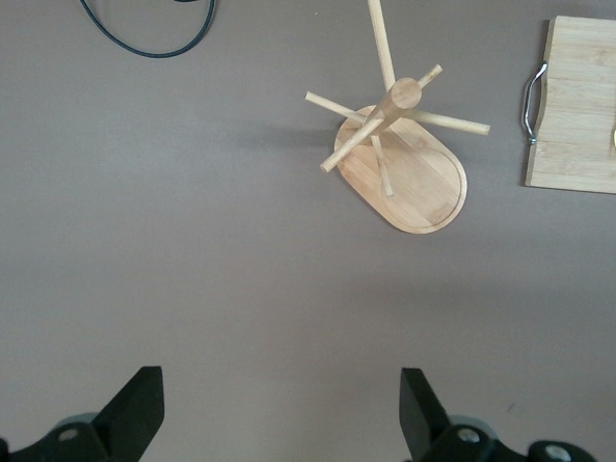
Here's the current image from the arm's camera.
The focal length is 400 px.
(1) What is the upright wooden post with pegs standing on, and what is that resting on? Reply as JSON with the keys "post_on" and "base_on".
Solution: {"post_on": "rounded wooden base", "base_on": "grey surface"}
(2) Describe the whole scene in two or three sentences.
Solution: A plain grey surface is seen from above, with two dark gripper fingers reaching in from the bottom edge. Near the top is a wooden stand with several pegs sticking out from a central post on a rounded base. A dark cable curves in at the upper left, and a light wooden object with a metal handle is partly visible at the right edge.
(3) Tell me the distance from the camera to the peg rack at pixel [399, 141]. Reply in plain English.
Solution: The peg rack at pixel [399, 141] sits 23.5 inches from the camera.
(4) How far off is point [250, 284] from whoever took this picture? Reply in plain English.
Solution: The camera depth at point [250, 284] is 25.0 inches.
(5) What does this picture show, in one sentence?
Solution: It shows a gripper's view of a grey surface holding a wooden stand with pegs, part of a wooden object with a metal handle, and a loop of dark cable.
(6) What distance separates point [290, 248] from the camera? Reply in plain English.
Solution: The distance from the camera to point [290, 248] comes out to 24.7 inches.
